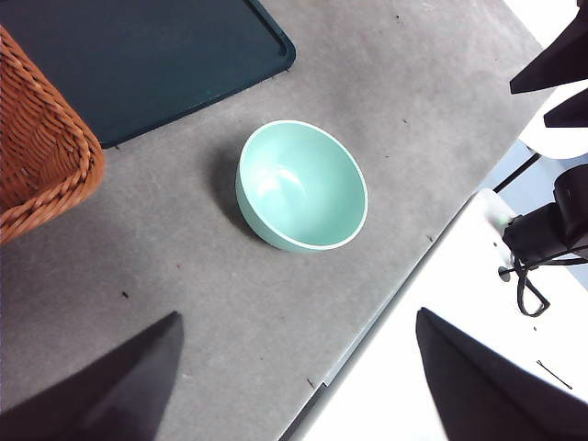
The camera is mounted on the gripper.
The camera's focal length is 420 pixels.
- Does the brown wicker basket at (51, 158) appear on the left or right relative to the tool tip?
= left
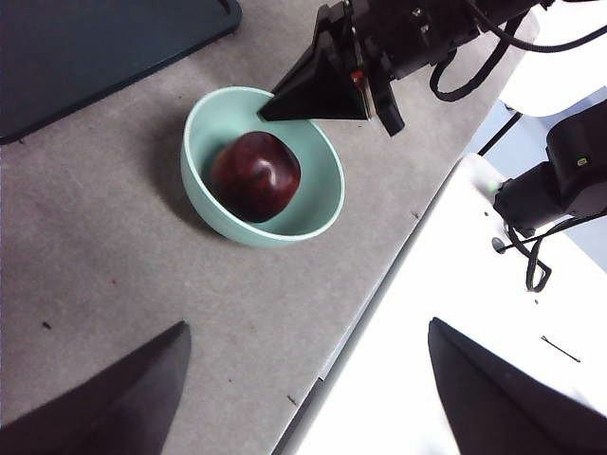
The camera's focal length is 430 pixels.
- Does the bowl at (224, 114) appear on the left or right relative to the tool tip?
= left
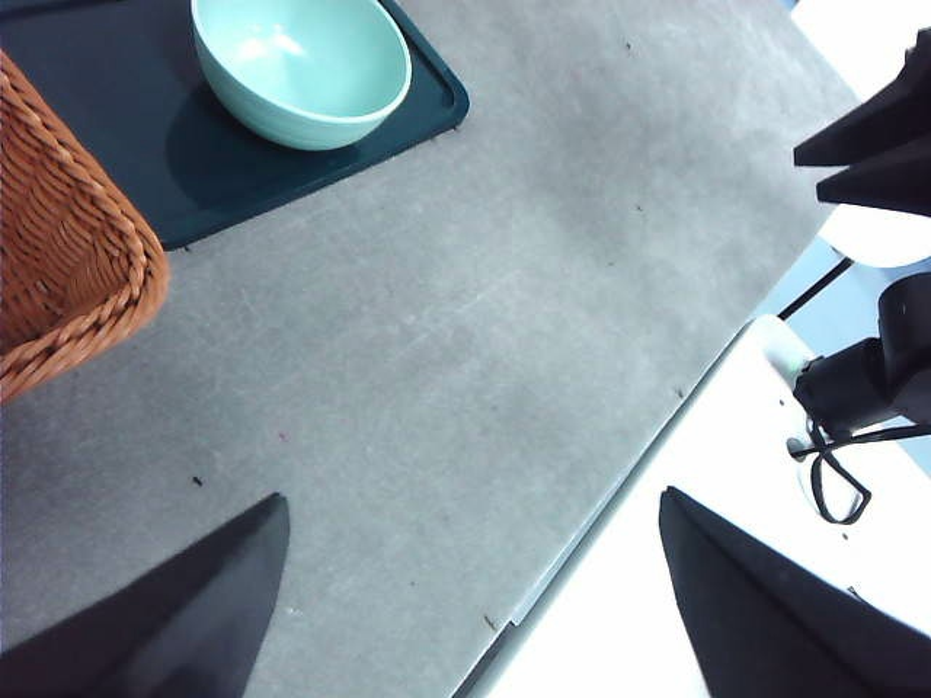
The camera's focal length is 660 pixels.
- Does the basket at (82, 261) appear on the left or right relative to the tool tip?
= left
